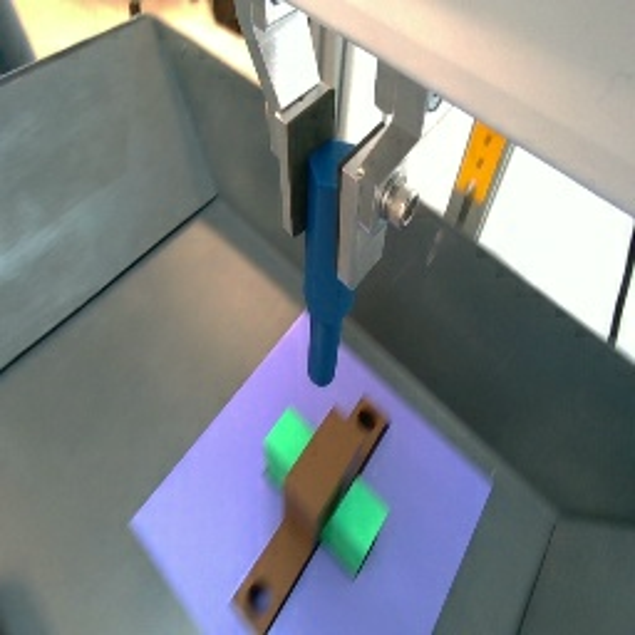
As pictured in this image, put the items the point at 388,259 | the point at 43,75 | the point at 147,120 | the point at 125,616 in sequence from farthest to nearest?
1. the point at 147,120
2. the point at 43,75
3. the point at 388,259
4. the point at 125,616

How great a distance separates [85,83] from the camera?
0.49 metres

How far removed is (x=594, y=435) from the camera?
1.165 feet

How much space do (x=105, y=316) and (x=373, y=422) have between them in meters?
0.35

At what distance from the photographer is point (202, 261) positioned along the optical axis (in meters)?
0.54

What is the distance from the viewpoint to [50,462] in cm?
39.9

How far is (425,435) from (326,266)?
265mm

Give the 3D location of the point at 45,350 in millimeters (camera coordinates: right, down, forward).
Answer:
(-316, 30, 458)

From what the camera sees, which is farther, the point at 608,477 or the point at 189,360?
the point at 189,360

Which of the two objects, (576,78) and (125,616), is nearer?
(576,78)

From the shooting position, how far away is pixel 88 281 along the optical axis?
491mm

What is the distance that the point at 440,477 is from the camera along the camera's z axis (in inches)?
14.13

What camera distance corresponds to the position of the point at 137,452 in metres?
0.41

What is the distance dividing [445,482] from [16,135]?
554 mm

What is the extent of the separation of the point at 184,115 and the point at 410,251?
369 mm

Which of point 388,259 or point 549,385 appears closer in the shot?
point 549,385

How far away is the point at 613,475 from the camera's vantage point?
354 mm

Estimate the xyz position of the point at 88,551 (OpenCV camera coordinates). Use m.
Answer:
(-0.211, 0.167, 0.363)

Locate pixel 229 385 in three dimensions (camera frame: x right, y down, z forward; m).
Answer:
(-0.094, 0.060, 0.451)

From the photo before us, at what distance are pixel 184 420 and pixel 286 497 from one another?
0.19 metres

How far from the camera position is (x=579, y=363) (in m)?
0.35

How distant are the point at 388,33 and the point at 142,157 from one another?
533mm

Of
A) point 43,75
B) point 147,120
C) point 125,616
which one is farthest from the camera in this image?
point 147,120
